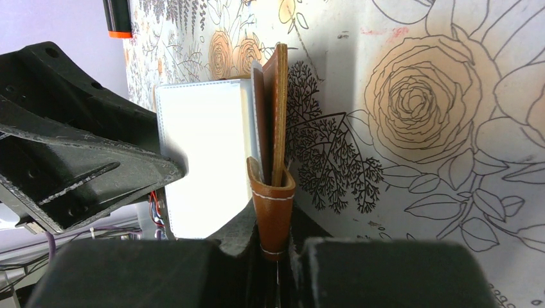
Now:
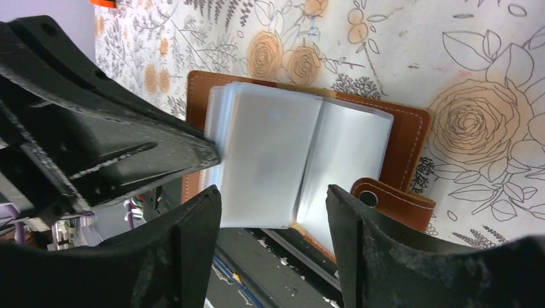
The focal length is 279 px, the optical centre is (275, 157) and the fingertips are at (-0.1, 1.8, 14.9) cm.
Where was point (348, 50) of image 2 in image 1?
[281, 32]
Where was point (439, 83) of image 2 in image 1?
[373, 52]
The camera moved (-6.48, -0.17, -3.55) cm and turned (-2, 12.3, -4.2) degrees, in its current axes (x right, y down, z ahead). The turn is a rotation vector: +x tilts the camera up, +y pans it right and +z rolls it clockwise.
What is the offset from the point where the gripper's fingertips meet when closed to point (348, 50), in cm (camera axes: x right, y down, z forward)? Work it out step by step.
Same point in image 1: (281, 32)
Lens distortion: small
Corrected for the turn = (281, 32) rotated by (2, -12.3, 4.2) degrees = (230, 17)
Parallax in x = 230 - 348 = -118 px
Pixels from centre = 230 - 275 = -45 px
Depth = (focal length * move right - pixels from centre * move ahead) / parallax = (279 * (-6.48) - (-45) * (-3.55)) / (-118) = (-1807.92 - 159.75) / (-118) = -1967.67 / (-118) = 16.7 cm
Right of the camera = (x - centre x) * depth / focal length = (348 - 275) * 16.7 / 279 = 4.4 cm
Down from the camera = (y - centre y) * depth / focal length = (50 - 157) * 16.7 / 279 = -6.4 cm
Offset = (right, down, depth) - fingertips = (4.4, -6.4, 16.7) - (-0.1, 1.8, 14.9) = (4.5, -8.2, 1.8) cm
Between the fingers? no
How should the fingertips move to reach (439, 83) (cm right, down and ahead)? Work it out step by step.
Same point in image 1: (373, 52)
Lens distortion: small
Corrected for the turn = (373, 52) rotated by (2, -12.3, 4.2) degrees = (318, 52)
Parallax in x = 318 - 439 = -121 px
Pixels from centre = 318 - 275 = 43 px
Depth = (focal length * move right - pixels from centre * move ahead) / parallax = (279 * (-6.48) - 43 * (-3.55)) / (-121) = (-1807.92 - (-152.65)) / (-121) = -1655.27 / (-121) = 13.7 cm
Right of the camera: about 8.2 cm
Down from the camera: about -3.7 cm
Offset = (right, down, depth) - fingertips = (8.2, -3.7, 13.7) - (-0.1, 1.8, 14.9) = (8.3, -5.5, -1.2) cm
Between the fingers? no
